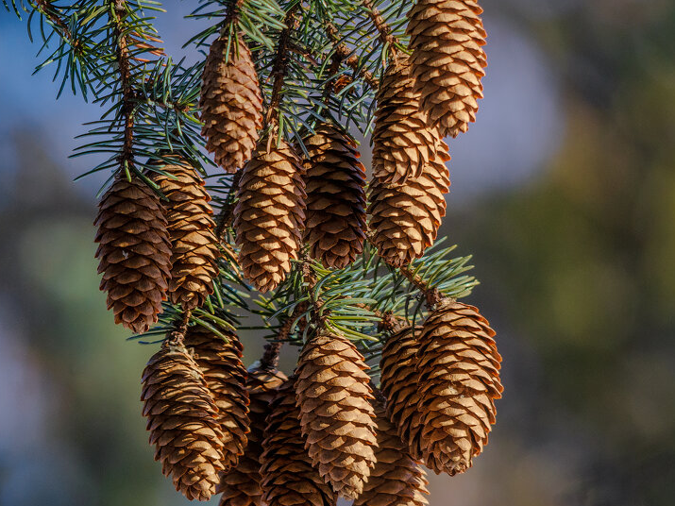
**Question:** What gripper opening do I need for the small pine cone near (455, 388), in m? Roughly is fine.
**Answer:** 0.02

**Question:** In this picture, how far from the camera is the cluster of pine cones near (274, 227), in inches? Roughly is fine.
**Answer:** 14

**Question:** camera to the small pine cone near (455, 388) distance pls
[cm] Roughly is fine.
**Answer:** 35

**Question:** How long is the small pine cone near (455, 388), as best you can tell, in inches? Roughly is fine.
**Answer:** 2

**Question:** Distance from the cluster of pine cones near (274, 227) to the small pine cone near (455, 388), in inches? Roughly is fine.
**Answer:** 3

